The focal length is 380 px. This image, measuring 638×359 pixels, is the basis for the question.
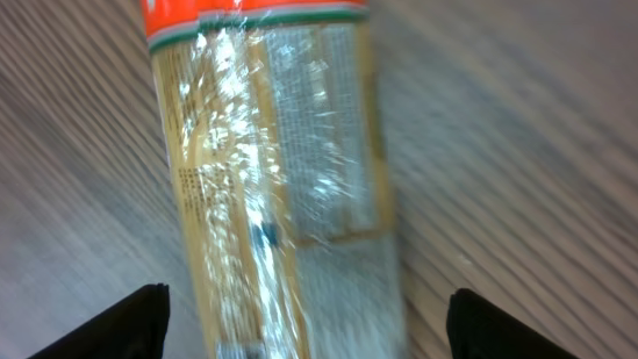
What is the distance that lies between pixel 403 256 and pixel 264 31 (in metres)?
0.113

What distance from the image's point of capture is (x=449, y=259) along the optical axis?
173mm

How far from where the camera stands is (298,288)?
0.424 feet

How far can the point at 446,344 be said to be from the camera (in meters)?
0.179

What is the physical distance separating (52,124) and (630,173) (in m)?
0.257

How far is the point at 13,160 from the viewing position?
166 millimetres

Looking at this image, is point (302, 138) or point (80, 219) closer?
point (302, 138)

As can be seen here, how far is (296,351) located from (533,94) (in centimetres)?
14.3

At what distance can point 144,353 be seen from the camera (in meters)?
0.083

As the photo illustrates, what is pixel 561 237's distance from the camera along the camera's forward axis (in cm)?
17.1

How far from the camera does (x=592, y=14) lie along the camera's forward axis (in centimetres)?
15.8

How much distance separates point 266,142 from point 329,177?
0.024 meters

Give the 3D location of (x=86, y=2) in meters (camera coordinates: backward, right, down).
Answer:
(-0.157, -0.101, -0.076)

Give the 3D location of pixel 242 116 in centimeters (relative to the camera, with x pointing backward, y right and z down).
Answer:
(-12.1, -2.5, -2.0)

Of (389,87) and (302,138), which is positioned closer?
(302,138)

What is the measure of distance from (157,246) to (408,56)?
0.141 m

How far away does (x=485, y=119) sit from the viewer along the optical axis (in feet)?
0.538

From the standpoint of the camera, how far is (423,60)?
0.161 metres

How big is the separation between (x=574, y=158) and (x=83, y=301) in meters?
0.233

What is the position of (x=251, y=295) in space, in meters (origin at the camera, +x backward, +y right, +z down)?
(-0.129, -0.023, 0.040)
